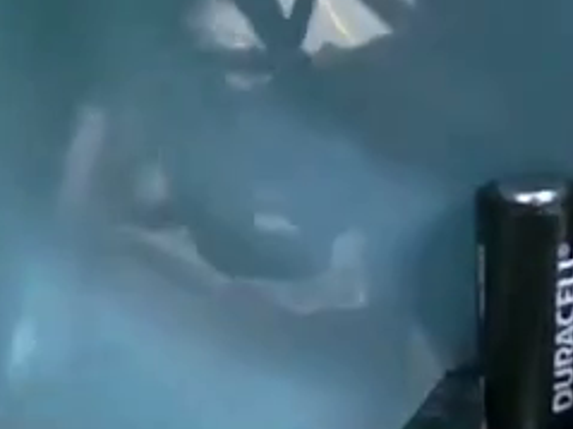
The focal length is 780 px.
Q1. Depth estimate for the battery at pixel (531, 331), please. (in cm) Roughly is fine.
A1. around 9 cm

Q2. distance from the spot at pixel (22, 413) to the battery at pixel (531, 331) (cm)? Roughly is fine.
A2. around 9 cm

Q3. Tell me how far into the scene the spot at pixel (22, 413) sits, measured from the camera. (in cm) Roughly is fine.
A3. around 13 cm

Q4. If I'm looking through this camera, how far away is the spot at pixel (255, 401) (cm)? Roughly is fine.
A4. around 12 cm

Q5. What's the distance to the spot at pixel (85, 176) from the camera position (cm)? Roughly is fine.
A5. around 11 cm

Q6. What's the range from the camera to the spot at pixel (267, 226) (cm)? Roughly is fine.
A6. around 11 cm

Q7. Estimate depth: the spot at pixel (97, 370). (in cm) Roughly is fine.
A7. around 12 cm

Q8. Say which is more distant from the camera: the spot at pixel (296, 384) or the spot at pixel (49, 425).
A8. the spot at pixel (49, 425)

